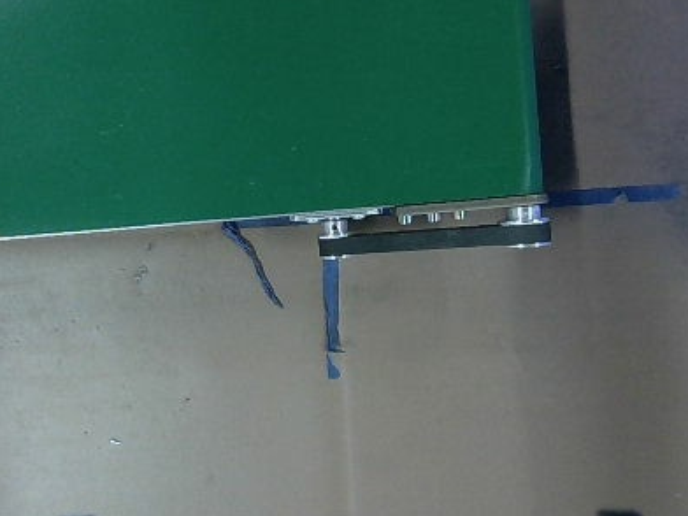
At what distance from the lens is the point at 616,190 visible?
1.660 feet

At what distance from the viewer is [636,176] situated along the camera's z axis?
1.661 feet

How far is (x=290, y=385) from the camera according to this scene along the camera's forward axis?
50.7 cm

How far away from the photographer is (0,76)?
1.366 ft

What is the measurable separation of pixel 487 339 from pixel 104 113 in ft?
0.864

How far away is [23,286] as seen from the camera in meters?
0.495

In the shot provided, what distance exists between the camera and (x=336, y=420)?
510 mm

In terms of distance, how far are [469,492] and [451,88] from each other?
251mm

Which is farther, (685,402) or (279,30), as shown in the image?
(685,402)

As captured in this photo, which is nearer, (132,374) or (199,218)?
(199,218)

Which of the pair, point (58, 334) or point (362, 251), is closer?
point (362, 251)

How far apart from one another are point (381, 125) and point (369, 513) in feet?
0.803

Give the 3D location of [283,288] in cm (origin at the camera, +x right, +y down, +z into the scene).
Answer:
(-3.7, 1.9, 50.2)

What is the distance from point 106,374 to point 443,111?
0.260m

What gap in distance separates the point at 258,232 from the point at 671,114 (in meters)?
0.258

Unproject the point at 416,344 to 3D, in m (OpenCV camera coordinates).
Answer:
(0.044, 0.053, 0.509)

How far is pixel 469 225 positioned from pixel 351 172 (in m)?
0.069

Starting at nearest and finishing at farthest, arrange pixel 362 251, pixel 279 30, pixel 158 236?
pixel 279 30 < pixel 362 251 < pixel 158 236

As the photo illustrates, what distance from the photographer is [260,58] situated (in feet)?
1.384

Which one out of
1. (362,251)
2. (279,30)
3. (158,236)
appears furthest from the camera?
(158,236)

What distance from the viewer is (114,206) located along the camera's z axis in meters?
0.421

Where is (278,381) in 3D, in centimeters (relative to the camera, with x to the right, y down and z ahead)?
(-4.1, 7.7, 50.6)

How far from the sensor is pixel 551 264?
508mm
